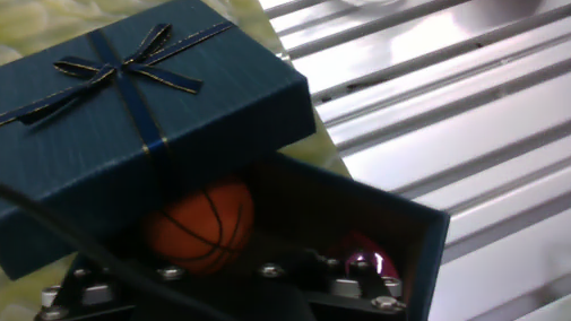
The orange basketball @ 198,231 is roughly 5.1 centimetres across.
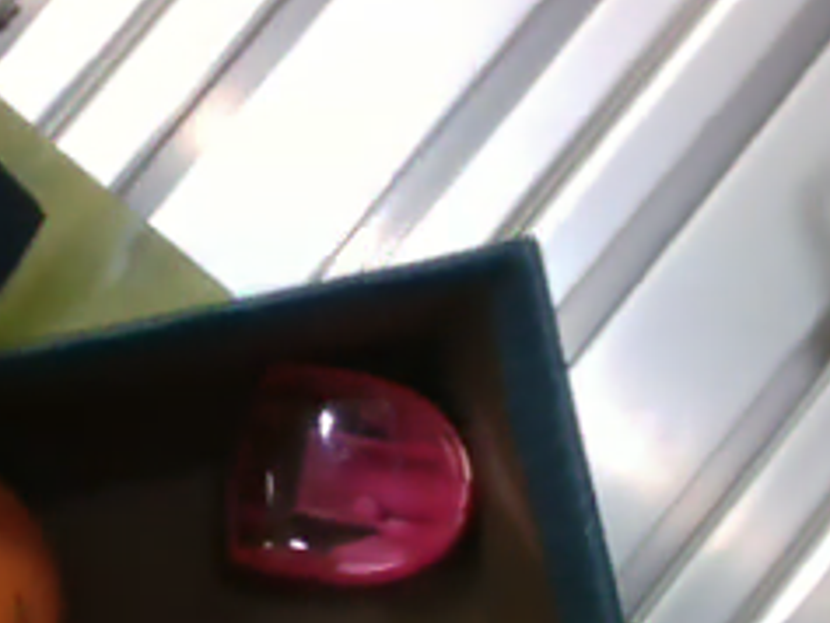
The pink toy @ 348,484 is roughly 4.0 centimetres across.
